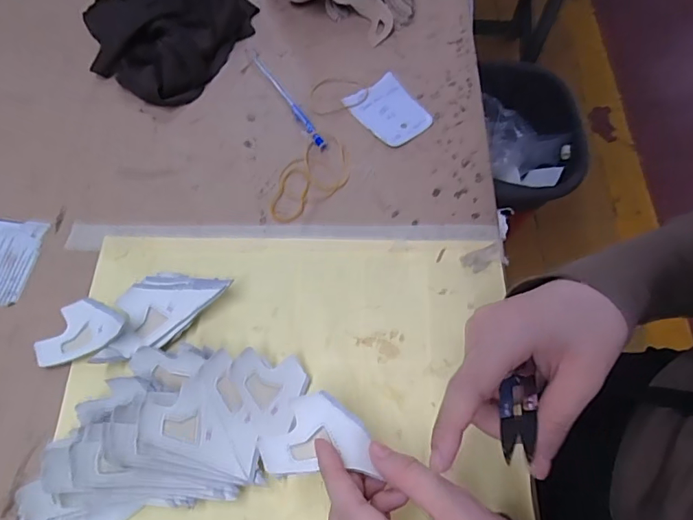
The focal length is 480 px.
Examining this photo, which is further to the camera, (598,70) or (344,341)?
(598,70)

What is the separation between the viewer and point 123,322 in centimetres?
33.8

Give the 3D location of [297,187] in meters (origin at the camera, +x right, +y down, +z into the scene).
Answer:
(-0.042, -0.060, 0.404)

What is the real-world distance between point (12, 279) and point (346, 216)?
26.5 centimetres

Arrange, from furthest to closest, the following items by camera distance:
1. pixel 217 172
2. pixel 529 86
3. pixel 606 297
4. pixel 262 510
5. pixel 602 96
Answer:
pixel 602 96, pixel 529 86, pixel 217 172, pixel 262 510, pixel 606 297

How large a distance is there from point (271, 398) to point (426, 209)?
19.3 cm

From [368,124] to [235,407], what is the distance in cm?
26.7

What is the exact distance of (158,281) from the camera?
35.9cm

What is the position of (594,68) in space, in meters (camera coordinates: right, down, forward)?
(0.712, -0.551, 1.452)

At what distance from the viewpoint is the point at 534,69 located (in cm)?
103.6

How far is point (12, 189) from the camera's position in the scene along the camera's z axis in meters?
0.396

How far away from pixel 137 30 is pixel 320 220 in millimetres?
250

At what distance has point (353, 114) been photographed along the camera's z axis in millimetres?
440

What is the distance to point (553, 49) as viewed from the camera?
145.4cm

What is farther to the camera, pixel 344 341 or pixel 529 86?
pixel 529 86

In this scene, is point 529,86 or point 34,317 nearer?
point 34,317

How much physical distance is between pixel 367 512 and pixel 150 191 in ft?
0.999

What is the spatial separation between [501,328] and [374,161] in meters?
0.209

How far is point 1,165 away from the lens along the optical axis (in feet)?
1.340

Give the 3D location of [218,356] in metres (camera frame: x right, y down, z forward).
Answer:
(-0.083, 0.063, 0.307)

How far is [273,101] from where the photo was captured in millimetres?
437

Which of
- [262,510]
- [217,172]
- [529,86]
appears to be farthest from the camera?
[529,86]

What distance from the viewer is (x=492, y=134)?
1.056 metres
